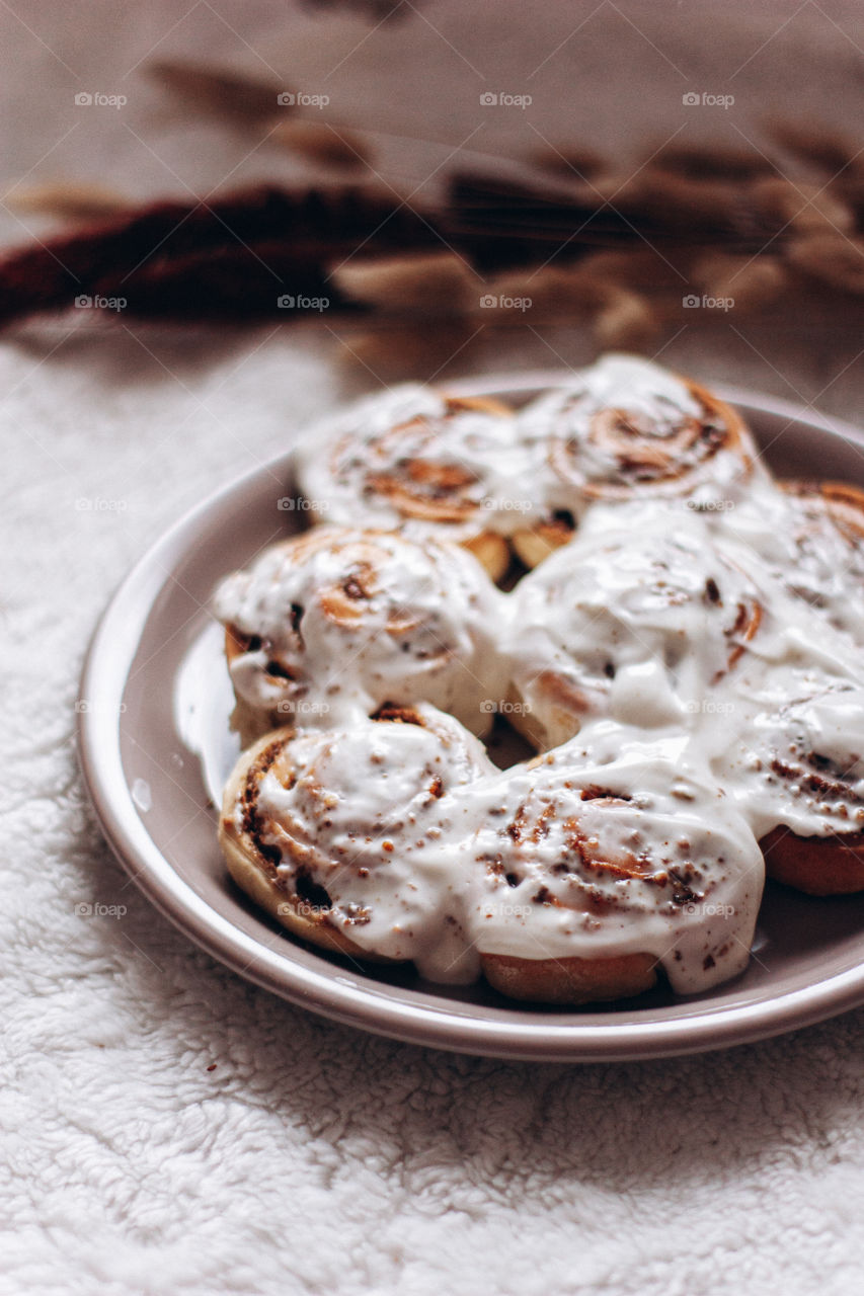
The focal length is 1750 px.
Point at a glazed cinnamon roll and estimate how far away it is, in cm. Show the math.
Position in the image: (613, 875)
Edge pixels: (483, 888), (761, 860)
Size in the image = sqrt((761 - 483)**2 + (888 - 860)**2) = 279 px
Actual size ~ 7.3 cm
Distance from the camera = focal length * actual size / size in the image = 1750 * 7.3 / 279 = 45.8 cm
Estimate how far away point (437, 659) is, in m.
0.509
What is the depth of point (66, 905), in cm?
50.7
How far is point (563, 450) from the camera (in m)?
0.581
